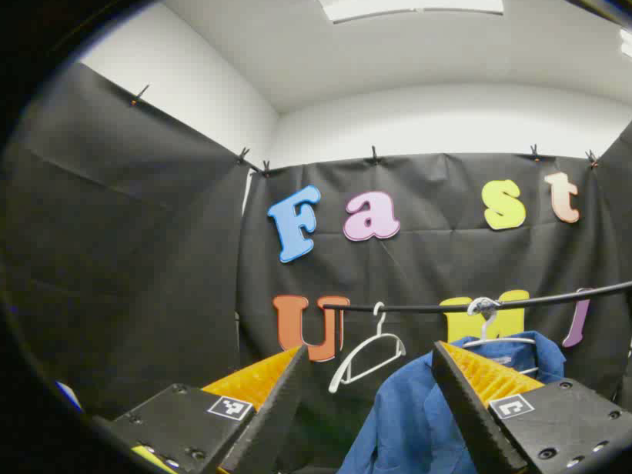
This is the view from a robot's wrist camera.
- Ranking the spot at (364,380) and the spot at (436,184) by distance from the camera, which comes out farther?
- The spot at (436,184).
- I need to know which of the spot at (546,368) and the spot at (515,310) is farther from the camera.
- The spot at (515,310).
- Distance of the spot at (546,368) relative to the spot at (515,310)?
- 17.9 inches.
- From where this photo was taken, how far away is the spot at (523,188)?
- 27.2 inches.
- From where this photo was taken, how far away is the spot at (305,305)?
- 34.2 inches.
- Guess how far the spot at (423,272) is from the lens.
- 30.0 inches.
